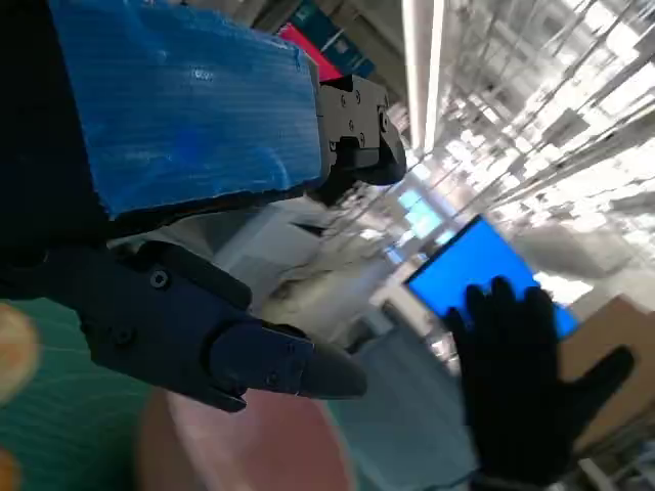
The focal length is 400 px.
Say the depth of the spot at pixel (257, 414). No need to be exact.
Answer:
16 inches
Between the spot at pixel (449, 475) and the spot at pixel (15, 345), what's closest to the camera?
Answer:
the spot at pixel (15, 345)
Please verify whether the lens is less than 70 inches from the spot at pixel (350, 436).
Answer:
yep
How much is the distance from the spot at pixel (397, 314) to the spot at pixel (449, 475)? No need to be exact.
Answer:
19 inches
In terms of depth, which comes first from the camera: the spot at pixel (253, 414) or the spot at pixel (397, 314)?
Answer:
the spot at pixel (253, 414)
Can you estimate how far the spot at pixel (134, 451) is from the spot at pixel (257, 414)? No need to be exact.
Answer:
5 inches
